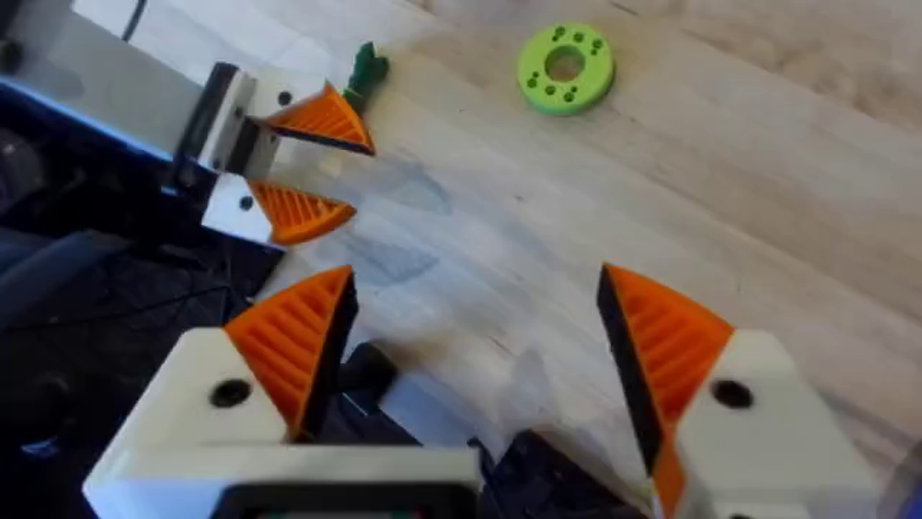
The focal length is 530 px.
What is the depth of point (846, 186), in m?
0.432
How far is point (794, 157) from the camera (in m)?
0.446
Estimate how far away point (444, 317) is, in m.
0.497
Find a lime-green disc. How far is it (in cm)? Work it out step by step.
Pixel: (565, 59)
Edge pixels: (517, 69), (614, 69)
Apparent size = 614 - 517 = 97 px
Physical size ≈ 8.9 cm
Distance = focal length · physical size / apparent size = 530 · 8.9 / 97 = 48.6 cm
